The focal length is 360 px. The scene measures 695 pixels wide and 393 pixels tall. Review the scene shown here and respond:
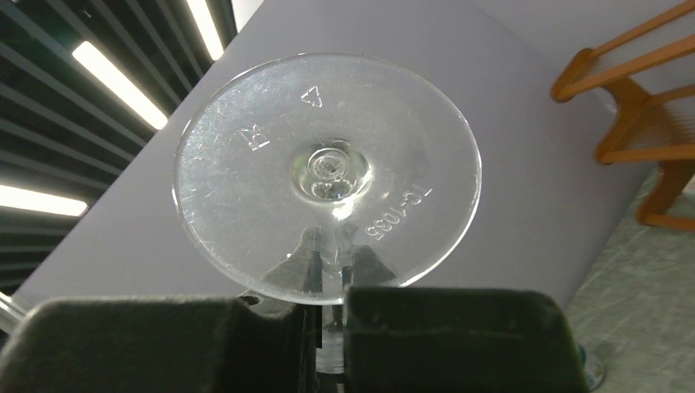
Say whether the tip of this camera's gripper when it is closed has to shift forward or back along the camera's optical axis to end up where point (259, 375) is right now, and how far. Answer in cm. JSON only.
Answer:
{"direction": "back", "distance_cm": 10.8}

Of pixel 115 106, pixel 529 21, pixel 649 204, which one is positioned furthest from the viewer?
pixel 115 106

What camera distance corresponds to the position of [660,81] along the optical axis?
61.2 cm

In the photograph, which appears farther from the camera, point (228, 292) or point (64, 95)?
point (64, 95)

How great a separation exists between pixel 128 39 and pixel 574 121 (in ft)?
7.693

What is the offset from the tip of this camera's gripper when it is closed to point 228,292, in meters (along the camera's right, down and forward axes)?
(-0.235, 0.168, 0.528)

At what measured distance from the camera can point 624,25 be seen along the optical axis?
60.5 centimetres

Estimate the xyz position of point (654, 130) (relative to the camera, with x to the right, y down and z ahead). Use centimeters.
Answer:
(49.0, -10.5, 57.4)

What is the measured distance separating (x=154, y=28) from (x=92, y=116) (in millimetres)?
678

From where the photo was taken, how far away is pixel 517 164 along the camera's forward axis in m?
0.747

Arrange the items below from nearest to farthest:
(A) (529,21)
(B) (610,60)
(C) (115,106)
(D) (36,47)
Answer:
(B) (610,60), (A) (529,21), (D) (36,47), (C) (115,106)

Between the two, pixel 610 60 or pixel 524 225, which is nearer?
pixel 610 60

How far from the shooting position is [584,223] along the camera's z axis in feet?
2.459

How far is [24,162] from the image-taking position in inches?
78.35

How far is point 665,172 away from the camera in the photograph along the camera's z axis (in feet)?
2.098

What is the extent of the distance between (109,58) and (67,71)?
0.731ft

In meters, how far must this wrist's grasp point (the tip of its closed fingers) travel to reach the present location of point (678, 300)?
0.637

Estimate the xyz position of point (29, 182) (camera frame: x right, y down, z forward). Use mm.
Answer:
(-1942, -76, 2102)

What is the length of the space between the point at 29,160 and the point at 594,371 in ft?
8.914

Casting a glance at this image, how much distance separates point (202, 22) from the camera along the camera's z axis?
2452 mm

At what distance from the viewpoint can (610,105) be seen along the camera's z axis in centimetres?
77.5

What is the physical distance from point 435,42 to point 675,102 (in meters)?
0.429

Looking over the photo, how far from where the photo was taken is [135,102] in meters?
2.378

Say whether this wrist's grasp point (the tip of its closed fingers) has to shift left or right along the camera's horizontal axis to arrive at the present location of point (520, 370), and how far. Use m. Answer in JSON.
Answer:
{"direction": "right", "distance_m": 0.020}

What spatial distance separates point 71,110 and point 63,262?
188.7 centimetres

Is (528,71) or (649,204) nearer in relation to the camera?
(649,204)

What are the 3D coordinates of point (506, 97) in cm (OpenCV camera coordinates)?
(32.6, -21.0, 75.8)
